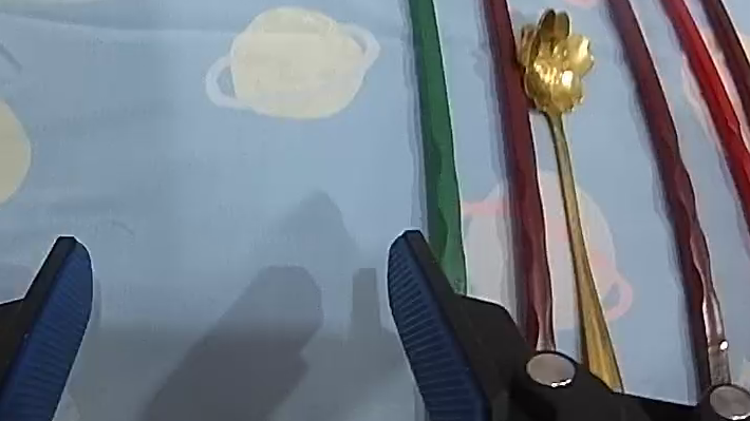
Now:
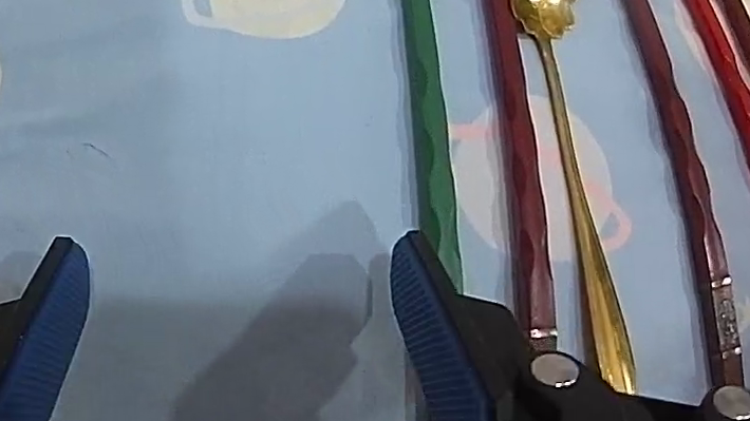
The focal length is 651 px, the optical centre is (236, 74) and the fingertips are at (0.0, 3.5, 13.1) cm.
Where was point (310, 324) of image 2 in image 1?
[320, 383]
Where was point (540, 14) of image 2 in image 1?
[553, 93]
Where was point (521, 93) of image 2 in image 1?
[531, 168]
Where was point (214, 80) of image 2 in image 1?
[238, 160]
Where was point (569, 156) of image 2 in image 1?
[576, 228]
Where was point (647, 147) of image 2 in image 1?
[651, 218]
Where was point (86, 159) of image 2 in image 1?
[114, 236]
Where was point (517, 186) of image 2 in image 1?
[525, 261]
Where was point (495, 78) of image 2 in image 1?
[507, 154]
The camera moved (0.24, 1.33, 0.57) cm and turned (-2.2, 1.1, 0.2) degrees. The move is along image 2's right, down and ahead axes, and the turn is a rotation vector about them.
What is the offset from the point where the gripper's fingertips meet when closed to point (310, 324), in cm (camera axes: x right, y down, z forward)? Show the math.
In image 1: (320, 383)
Lens distortion: too large to triangulate
Depth by eye: about 12.5 cm
Right of the camera: about 1.5 cm
Down from the camera: about 5.1 cm
Offset = (right, down, depth) - fingertips = (1.5, 5.1, 12.5) - (0.0, 3.5, 13.1) = (1.5, 1.6, -0.6) cm
Would the fingertips close on that exact spot? maybe
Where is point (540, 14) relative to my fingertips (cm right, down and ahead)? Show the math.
In image 1: (553, 93)
Lens distortion: too large to triangulate
Depth by eye: about 15.1 cm
Right of the camera: about 7.6 cm
Down from the camera: about -1.5 cm
Offset = (right, down, depth) - fingertips = (7.6, -1.5, 15.1) - (0.0, 3.5, 13.1) = (7.6, -5.0, 2.0) cm
Would the fingertips close on that exact spot? no
